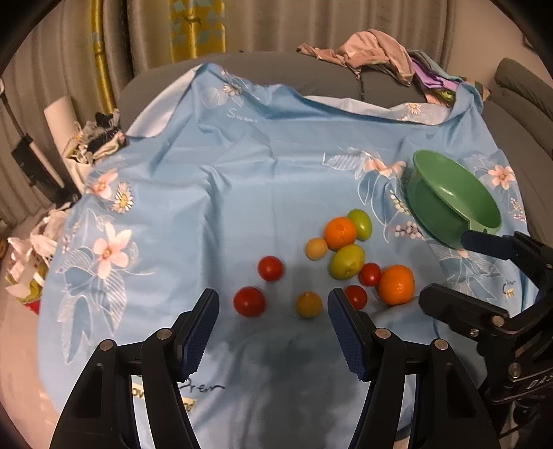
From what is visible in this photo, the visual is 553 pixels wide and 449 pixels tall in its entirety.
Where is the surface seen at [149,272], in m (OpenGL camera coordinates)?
(-0.159, -0.045, -0.232)

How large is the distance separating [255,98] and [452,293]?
0.57m

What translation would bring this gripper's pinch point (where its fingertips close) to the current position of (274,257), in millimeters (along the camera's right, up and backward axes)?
(-1, 12, -101)

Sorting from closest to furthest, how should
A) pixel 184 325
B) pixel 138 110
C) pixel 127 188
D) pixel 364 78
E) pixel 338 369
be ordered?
pixel 184 325 < pixel 338 369 < pixel 127 188 < pixel 138 110 < pixel 364 78

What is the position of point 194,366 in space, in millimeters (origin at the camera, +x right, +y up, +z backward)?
(-32, -51, -69)

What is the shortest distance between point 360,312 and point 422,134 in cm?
63.1

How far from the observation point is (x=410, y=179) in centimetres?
30.0

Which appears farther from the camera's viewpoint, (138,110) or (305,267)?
(138,110)

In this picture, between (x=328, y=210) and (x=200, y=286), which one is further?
(x=328, y=210)

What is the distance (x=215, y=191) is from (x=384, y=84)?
64.7 cm

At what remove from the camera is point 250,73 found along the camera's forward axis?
1.488 ft

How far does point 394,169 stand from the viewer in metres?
0.32

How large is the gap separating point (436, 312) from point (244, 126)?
0.51 metres

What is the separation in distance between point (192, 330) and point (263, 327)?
13.3cm

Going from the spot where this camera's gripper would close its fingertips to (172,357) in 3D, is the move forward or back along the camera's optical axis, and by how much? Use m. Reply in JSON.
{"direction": "back", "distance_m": 0.067}

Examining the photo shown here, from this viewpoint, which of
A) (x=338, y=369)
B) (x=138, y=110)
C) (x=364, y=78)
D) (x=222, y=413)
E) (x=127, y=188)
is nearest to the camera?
(x=222, y=413)

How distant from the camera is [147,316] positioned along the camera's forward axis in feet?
0.65

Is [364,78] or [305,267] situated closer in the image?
[305,267]

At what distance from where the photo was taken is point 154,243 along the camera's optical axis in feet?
0.86

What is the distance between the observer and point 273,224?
28.8 cm

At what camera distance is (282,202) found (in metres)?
0.32

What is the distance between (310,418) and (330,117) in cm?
67.3

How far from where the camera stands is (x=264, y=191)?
1.080 feet

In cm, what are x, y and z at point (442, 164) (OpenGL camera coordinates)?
(33.8, 14.6, -31.7)

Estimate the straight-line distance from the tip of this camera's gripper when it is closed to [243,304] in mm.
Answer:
76

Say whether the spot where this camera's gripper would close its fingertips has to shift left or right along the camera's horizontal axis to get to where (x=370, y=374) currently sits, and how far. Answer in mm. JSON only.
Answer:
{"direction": "right", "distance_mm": 36}

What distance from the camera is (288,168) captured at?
0.34 metres
